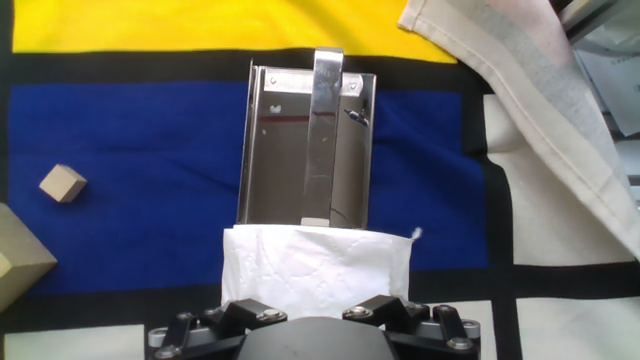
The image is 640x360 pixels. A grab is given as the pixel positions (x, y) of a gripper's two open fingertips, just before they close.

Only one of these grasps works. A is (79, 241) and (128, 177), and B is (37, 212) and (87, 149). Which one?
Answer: B

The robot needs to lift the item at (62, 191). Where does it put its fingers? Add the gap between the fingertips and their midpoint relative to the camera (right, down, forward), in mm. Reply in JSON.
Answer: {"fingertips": [[46, 167], [90, 201]], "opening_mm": 42, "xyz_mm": [-190, 7, 339]}

